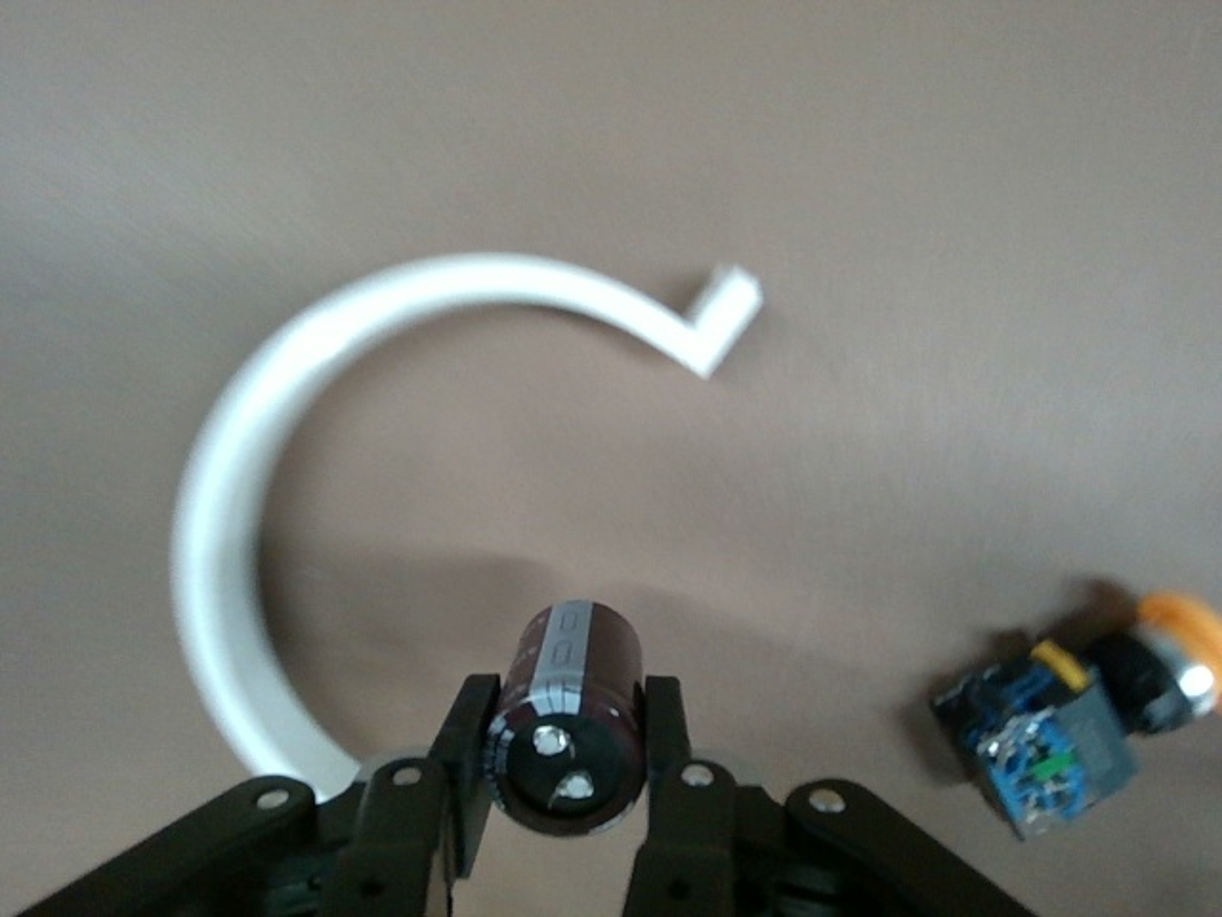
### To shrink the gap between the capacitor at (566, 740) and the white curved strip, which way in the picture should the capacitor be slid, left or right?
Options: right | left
left

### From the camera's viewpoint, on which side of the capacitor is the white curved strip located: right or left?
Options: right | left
left

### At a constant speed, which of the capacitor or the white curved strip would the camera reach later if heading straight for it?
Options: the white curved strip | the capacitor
the white curved strip

